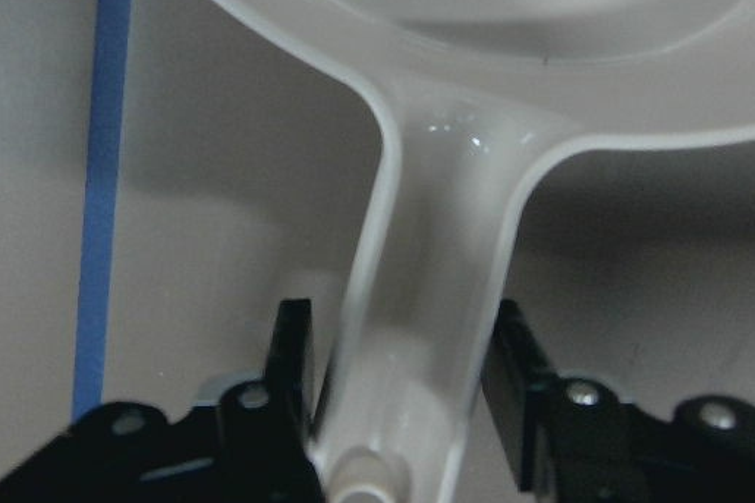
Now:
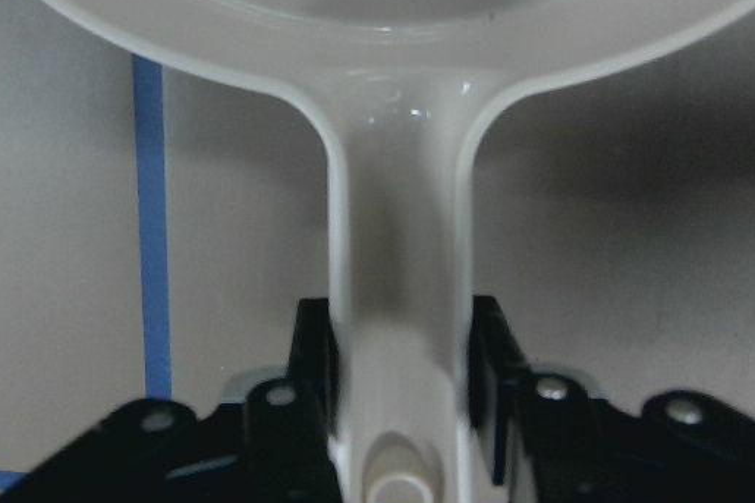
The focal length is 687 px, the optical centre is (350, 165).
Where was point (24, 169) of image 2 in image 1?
out of view
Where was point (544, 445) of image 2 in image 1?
on the gripper
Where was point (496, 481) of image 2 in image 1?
on the gripper
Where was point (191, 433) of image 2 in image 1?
on the gripper
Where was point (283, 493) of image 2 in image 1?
on the gripper
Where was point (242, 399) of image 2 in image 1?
on the gripper
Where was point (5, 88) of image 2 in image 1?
out of view
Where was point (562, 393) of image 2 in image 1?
on the gripper
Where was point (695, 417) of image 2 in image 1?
on the gripper
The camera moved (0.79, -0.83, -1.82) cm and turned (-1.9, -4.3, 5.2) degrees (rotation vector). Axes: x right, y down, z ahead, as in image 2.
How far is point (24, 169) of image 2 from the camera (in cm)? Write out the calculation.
Match in image 1: out of view, so can't triangulate
Depth by eye ≈ 23.5 cm
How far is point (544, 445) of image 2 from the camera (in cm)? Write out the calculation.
Match in image 1: it moves with the camera, so can't triangulate
Depth by eye ≈ 9.3 cm
